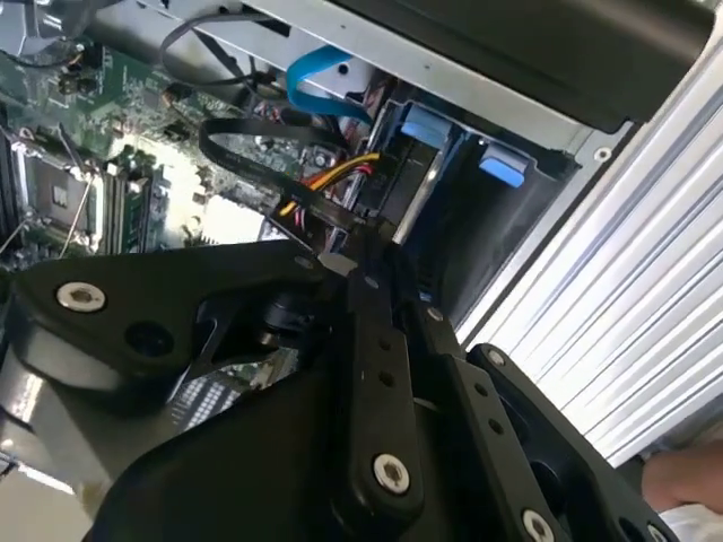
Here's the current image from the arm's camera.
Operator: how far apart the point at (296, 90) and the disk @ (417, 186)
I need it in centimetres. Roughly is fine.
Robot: 6
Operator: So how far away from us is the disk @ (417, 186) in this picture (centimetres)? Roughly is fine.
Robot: 18
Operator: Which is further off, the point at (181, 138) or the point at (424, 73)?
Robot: point at (181, 138)
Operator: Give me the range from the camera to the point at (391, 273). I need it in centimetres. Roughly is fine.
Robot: 14
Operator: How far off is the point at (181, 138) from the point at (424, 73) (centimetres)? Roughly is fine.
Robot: 25
